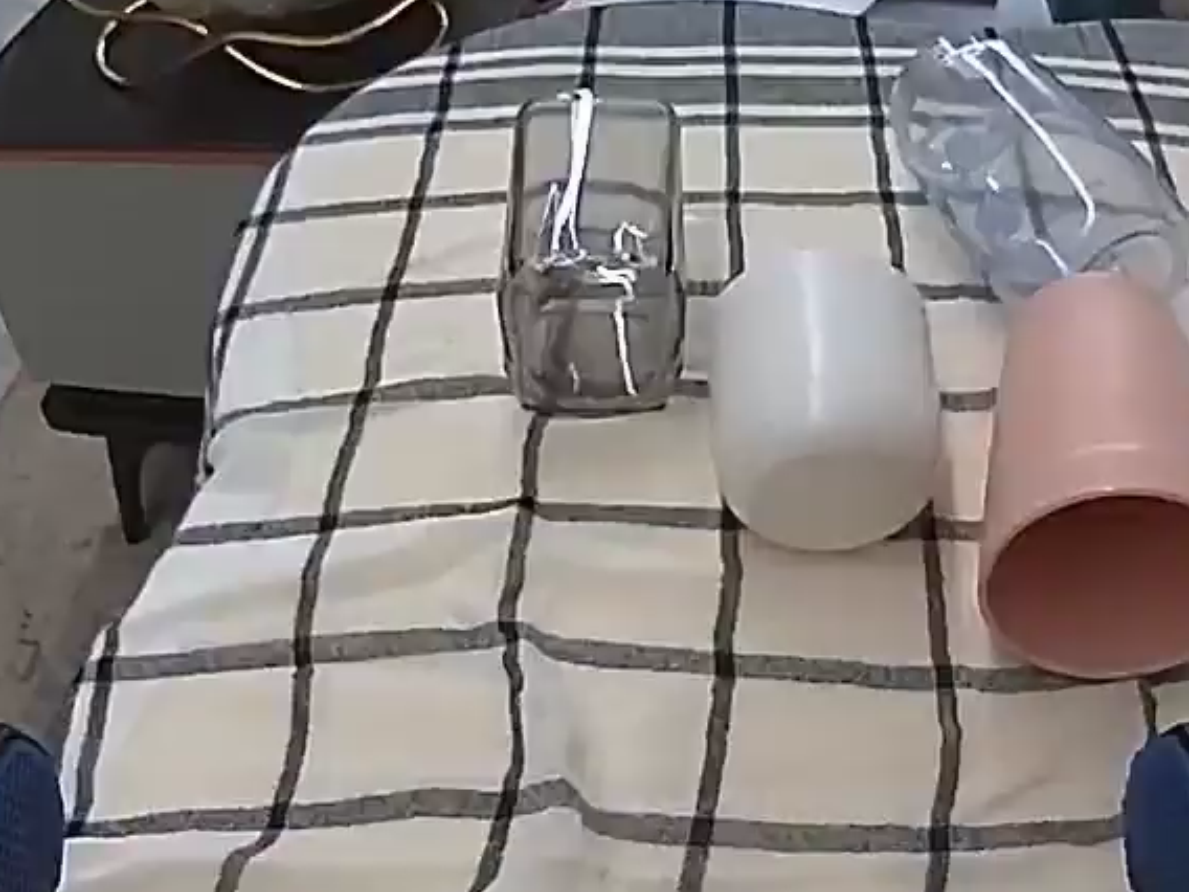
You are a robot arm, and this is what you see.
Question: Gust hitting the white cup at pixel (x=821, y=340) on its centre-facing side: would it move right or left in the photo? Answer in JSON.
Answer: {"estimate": "right"}

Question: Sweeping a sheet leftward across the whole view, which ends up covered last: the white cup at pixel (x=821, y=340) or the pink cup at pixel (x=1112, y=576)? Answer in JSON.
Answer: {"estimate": "the white cup"}

